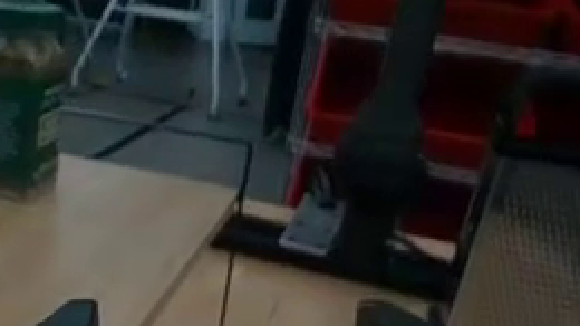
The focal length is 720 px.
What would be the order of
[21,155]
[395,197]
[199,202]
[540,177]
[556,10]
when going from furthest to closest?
[556,10] > [395,197] > [540,177] > [199,202] > [21,155]

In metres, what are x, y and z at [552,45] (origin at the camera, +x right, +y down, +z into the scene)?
(0.672, -0.303, 2.061)

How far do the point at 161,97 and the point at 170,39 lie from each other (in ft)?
1.851

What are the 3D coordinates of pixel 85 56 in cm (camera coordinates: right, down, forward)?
(-150.2, -78.1, 519.7)

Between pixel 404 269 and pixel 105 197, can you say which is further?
pixel 404 269

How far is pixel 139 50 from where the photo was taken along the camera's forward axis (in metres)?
5.415

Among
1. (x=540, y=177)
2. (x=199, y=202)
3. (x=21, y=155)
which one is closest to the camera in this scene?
(x=21, y=155)

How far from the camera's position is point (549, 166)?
23.85 inches

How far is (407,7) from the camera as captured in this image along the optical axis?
71.8 cm

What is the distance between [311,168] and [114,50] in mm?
3484

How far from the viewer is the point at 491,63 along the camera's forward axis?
7.099 ft

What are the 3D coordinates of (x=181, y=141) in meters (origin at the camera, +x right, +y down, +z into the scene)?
(-0.637, -0.122, 4.179)

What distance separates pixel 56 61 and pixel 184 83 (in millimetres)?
4961

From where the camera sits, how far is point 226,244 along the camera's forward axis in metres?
0.768

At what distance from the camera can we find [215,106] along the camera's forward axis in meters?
5.077

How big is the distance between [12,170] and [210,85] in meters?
4.851

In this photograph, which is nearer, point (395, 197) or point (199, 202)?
point (199, 202)

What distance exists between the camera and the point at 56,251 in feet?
1.132

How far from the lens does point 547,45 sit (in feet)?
6.773

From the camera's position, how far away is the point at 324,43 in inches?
83.85

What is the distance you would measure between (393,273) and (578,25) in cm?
145.3

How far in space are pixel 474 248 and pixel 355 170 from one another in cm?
14.8
